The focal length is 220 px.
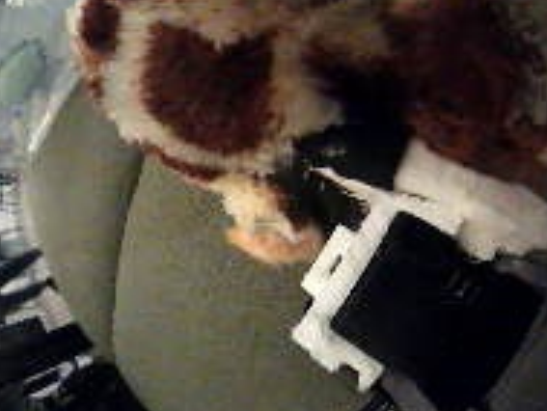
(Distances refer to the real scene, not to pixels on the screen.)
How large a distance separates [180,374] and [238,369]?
0.234 feet

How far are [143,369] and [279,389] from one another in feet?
0.53

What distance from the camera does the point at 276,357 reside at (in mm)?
99

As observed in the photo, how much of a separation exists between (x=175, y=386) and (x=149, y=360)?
0.110 feet

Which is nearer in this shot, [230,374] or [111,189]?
[230,374]

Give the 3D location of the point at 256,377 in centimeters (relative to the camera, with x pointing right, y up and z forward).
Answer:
(-1.2, -10.0, 10.6)

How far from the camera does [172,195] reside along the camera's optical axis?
126mm

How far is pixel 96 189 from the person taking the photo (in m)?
0.17

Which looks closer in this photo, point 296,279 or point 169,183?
point 296,279

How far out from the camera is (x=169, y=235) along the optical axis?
12.9 cm

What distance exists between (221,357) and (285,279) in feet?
0.24

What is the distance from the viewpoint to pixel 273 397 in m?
0.10

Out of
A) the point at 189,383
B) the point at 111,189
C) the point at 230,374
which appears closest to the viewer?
the point at 230,374

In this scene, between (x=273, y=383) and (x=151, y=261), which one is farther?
(x=151, y=261)

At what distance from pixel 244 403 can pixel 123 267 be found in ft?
0.45

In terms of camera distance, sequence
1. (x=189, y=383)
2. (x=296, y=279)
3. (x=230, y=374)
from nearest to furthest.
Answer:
(x=296, y=279)
(x=230, y=374)
(x=189, y=383)

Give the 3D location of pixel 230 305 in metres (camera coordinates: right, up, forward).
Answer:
(-0.024, -0.053, 0.111)

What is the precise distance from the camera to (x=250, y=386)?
109 mm

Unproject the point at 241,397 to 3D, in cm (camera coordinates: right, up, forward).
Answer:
(-2.5, -12.7, 11.4)

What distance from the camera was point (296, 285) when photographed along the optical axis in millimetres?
94

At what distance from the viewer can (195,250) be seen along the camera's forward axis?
0.12 m

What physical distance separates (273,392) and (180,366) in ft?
0.27

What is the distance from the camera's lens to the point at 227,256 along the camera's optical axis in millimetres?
111
